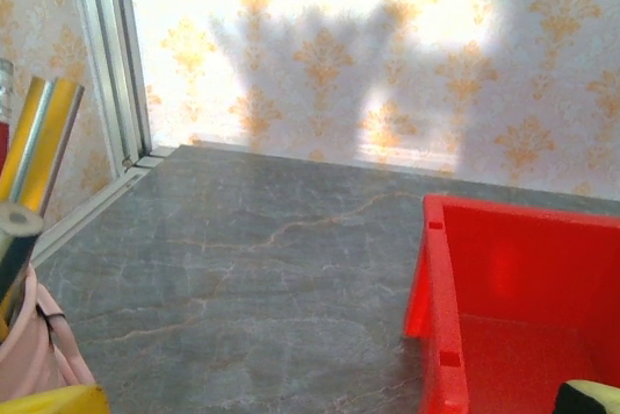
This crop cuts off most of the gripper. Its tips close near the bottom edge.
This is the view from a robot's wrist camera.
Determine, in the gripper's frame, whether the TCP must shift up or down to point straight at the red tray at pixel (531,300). down
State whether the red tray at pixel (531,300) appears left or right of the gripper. right
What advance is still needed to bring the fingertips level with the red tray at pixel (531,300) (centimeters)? 16.5
